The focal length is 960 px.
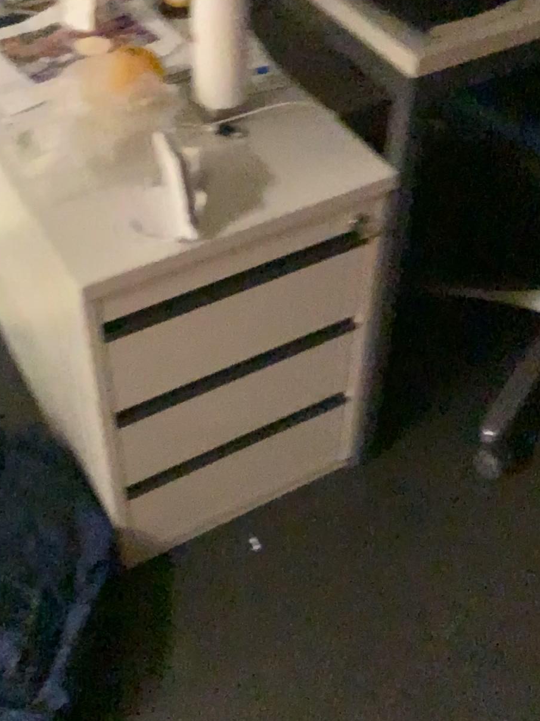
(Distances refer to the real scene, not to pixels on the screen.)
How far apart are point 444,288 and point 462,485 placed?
0.42 m

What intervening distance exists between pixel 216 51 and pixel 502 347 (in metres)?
0.88

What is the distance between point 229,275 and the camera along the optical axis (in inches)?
45.2

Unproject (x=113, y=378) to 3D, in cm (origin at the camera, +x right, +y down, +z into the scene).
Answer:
(-19, 2, 117)

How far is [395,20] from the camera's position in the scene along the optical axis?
44.5 inches

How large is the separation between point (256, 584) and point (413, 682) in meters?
0.26

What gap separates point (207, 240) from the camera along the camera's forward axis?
3.56 feet

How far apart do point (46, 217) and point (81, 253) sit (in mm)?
79

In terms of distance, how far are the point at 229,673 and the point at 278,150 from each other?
73 cm

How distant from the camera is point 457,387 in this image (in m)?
1.75

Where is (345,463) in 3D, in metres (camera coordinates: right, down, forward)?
(0.12, 0.17, 1.59)

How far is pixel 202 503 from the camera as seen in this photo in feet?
4.77

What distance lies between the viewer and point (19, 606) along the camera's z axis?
1.27m

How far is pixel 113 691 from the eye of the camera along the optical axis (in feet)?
4.44

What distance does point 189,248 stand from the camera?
107cm

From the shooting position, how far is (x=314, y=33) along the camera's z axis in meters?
2.04

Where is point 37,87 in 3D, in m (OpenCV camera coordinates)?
(-0.32, -0.37, 1.27)
